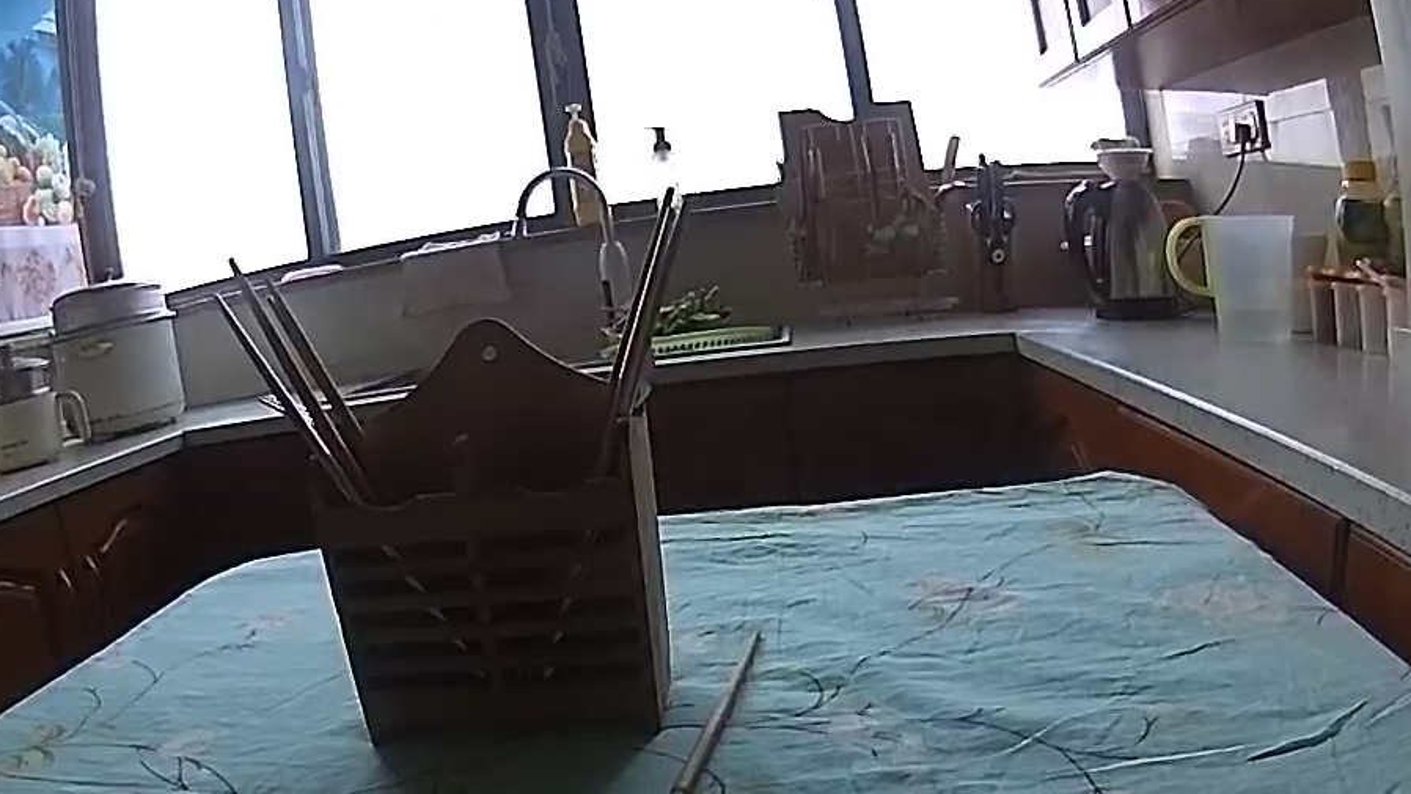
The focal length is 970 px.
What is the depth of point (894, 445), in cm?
140.9
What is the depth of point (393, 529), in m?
0.421
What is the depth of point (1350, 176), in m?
0.953
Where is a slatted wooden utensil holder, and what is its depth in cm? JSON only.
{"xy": [503, 593], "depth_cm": 42.1}
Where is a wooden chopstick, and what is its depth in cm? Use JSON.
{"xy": [695, 764], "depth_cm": 37.9}
